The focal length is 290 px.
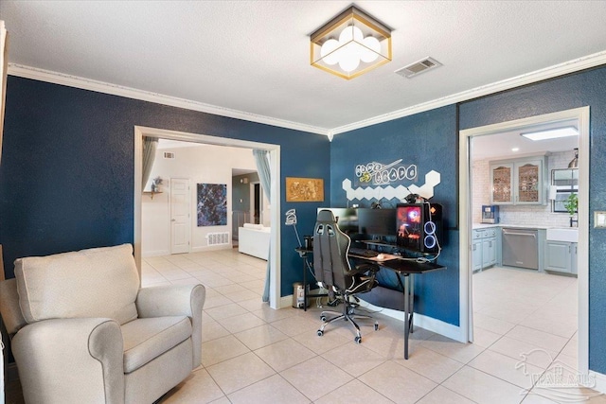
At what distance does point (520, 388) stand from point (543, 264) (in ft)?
14.8

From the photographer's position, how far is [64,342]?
1669 millimetres

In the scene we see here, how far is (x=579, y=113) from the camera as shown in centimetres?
227

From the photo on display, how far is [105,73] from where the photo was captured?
8.14 ft

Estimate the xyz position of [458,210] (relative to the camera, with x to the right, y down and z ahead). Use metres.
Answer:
(1.61, 0.09, 2.99)

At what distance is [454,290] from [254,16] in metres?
3.05

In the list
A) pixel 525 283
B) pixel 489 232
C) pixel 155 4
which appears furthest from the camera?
pixel 489 232

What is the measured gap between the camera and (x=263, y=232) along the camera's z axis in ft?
22.5

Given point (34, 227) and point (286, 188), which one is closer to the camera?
point (34, 227)

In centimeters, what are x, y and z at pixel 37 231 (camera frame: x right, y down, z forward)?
(-223, 25, 243)

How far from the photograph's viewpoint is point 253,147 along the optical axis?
3.71 m

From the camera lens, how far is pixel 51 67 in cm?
238

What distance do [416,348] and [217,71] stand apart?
314 cm

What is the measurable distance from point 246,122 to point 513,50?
107 inches

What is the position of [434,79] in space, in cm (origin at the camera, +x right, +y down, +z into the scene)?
(119, -111, 262)

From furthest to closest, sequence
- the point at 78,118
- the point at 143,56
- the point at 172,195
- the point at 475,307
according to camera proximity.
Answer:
the point at 172,195, the point at 475,307, the point at 78,118, the point at 143,56

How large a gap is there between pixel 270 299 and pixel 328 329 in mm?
1045

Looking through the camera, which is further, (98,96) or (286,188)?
(286,188)

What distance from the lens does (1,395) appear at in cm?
143

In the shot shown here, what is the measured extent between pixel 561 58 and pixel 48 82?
4158 mm

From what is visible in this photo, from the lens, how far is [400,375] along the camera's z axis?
7.79ft

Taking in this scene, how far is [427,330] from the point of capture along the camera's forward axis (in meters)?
3.21

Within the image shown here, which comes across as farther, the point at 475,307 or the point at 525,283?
the point at 525,283
